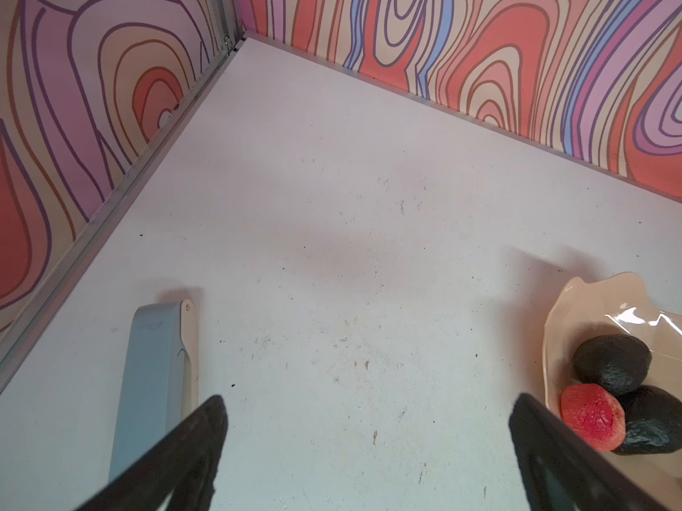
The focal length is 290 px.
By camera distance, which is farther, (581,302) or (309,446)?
(581,302)

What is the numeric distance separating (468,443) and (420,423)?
0.183 feet

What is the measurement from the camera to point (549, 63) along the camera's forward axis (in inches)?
16.17

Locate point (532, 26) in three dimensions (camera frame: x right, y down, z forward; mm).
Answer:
(277, -309, 384)

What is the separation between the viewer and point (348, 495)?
10.59 inches

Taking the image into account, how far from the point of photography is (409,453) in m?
0.29

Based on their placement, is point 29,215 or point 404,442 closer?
point 404,442

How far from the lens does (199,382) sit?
0.29 m

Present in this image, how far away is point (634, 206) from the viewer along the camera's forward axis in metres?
0.46

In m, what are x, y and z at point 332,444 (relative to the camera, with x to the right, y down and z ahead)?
(-0.007, 0.172, 0.283)

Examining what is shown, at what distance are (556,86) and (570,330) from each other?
0.36 metres

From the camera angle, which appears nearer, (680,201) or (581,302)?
(581,302)

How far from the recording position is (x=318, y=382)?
30.2 cm

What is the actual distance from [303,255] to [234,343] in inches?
4.54

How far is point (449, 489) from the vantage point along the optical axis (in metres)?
0.28

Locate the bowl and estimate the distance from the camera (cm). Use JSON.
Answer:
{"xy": [646, 322], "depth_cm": 33.2}

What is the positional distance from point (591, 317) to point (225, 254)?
18.05 inches

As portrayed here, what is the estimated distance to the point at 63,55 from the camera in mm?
300
